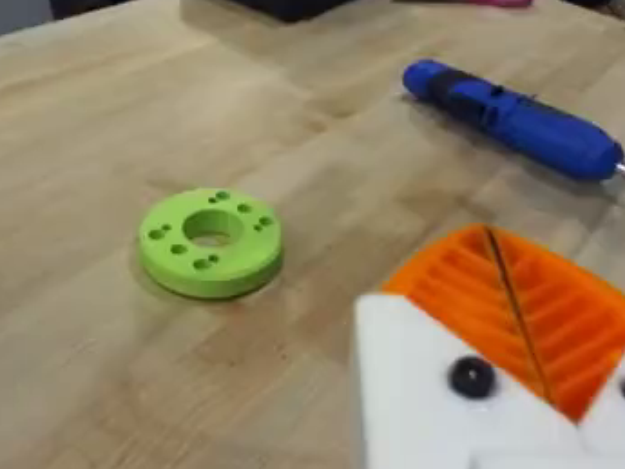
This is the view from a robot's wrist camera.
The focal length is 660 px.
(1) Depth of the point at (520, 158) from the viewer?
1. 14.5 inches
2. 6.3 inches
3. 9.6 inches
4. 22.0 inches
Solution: 4
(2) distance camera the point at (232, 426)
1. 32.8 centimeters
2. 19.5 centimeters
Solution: 1
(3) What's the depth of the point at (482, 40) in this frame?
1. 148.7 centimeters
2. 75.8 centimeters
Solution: 2
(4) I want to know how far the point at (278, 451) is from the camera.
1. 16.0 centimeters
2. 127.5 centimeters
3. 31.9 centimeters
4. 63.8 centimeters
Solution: 3
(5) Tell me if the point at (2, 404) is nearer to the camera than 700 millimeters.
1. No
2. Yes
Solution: 2
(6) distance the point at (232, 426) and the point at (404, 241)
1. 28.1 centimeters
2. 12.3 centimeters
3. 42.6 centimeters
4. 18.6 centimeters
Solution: 4
